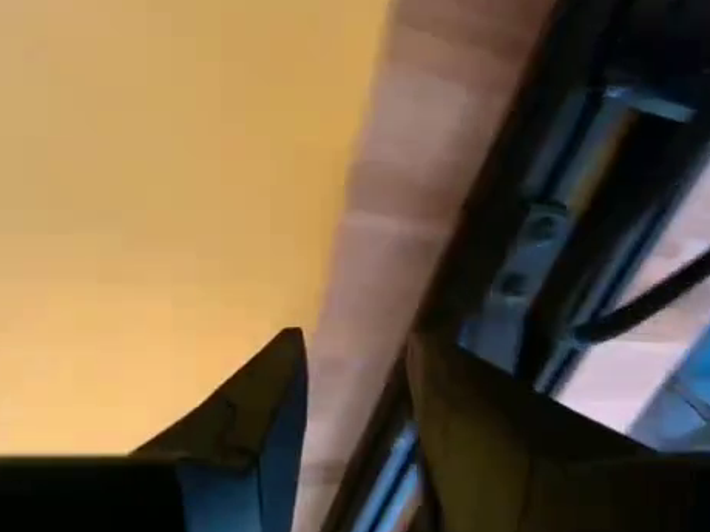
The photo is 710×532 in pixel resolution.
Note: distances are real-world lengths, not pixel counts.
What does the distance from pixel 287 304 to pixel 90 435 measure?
83 mm

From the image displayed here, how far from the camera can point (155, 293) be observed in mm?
150

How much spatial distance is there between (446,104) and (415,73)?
0.051 feet

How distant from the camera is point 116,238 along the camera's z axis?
136 millimetres

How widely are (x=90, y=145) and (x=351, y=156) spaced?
72mm

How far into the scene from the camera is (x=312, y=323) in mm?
180

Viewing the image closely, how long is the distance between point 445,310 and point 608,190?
0.07 meters

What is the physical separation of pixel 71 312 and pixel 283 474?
104 millimetres

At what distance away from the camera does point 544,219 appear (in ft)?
0.53

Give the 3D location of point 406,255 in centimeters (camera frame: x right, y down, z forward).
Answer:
(1.8, -0.4, 18.1)

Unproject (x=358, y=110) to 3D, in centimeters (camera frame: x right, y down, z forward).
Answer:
(0.1, -4.5, 14.5)

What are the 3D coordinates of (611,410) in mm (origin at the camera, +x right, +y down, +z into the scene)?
(146, 83, 295)

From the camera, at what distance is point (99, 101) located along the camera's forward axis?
117 millimetres

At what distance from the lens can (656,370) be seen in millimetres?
291

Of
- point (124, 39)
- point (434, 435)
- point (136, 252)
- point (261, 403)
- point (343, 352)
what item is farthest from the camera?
point (343, 352)

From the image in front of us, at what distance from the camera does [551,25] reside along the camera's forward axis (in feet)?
0.51

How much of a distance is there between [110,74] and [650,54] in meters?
0.14

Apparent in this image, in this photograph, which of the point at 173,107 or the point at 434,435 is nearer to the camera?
the point at 434,435

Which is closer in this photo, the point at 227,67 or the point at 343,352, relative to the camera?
the point at 227,67

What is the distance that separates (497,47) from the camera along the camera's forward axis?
0.502ft

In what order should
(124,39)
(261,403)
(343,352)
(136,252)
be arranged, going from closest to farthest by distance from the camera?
(261,403), (124,39), (136,252), (343,352)

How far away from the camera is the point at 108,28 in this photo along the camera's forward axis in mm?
111

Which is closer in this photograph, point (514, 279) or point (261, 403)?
point (261, 403)
